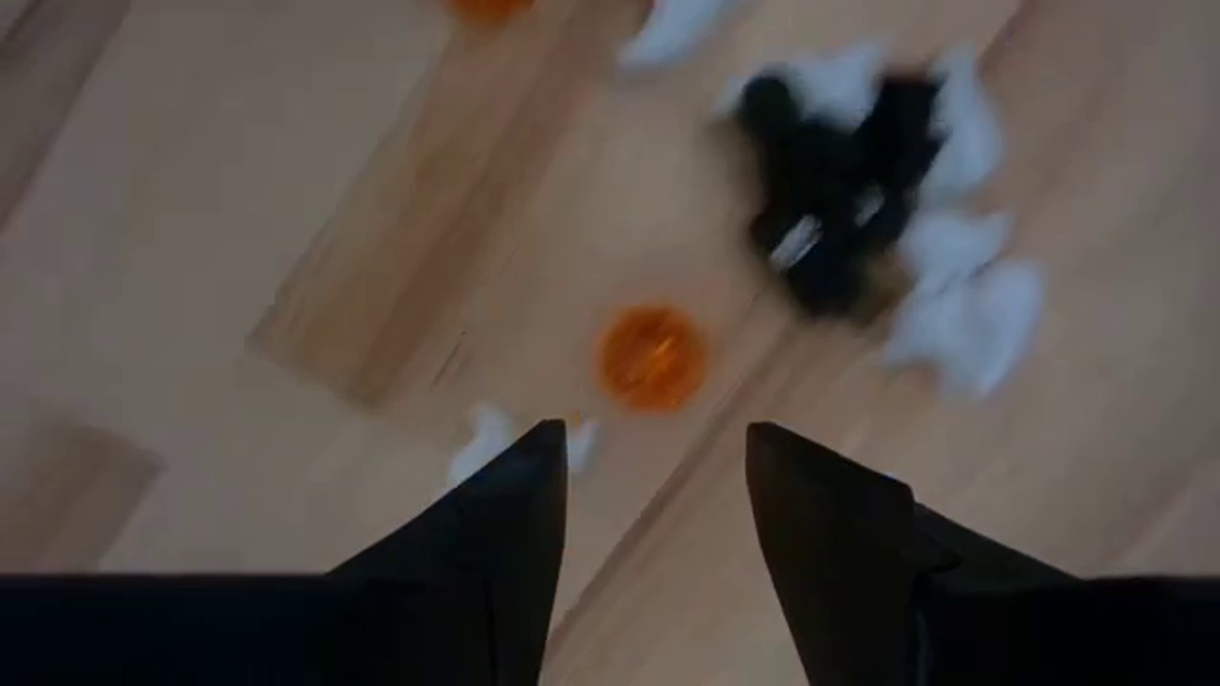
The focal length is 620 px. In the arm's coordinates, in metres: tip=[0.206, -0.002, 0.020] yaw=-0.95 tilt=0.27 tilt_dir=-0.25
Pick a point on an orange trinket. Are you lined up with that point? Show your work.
Orange trinket: pixel (650, 357)
Spot straight below the gripper: (633, 411)
Error right in the picture ≈ 0.004 m
Error up in the picture ≈ 0.012 m
Picture right, in the arm's axes = (cos(yaw), sin(yaw)) = (cos(-0.95), sin(-0.95)) = (0.582, -0.813)
Picture up, in the arm's axes = (-sin(yaw), cos(yaw)) = (0.813, 0.582)
Move = error right × picture right + error up × picture up = 0.004 × (0.582, -0.813) + 0.012 × (0.813, 0.582) = (0.012, 0.004) m
Target = tip + move = (0.206, -0.002) + (0.012, 0.004) = (0.218, 0.002) m
Distance to move = √(0.012² + 0.004²) = 0.013 m
Lined up (within 0.02 m)? 0.013 < 0.02, so yes
